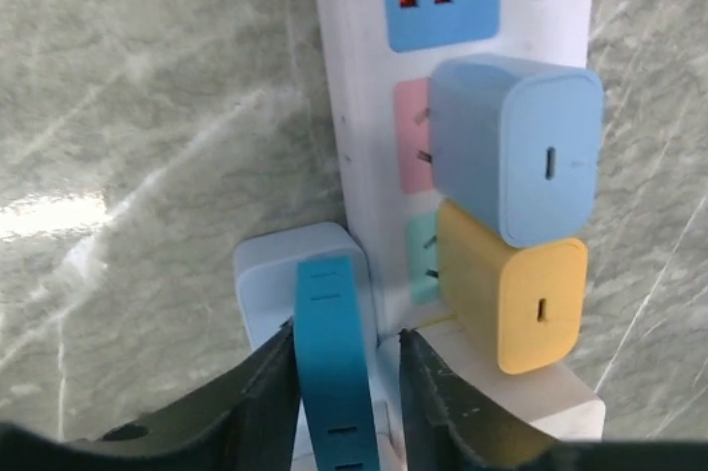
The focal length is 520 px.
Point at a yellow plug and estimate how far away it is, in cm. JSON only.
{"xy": [514, 299], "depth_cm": 14.1}
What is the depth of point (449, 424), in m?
0.080
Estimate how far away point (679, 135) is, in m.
0.226
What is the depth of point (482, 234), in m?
0.148
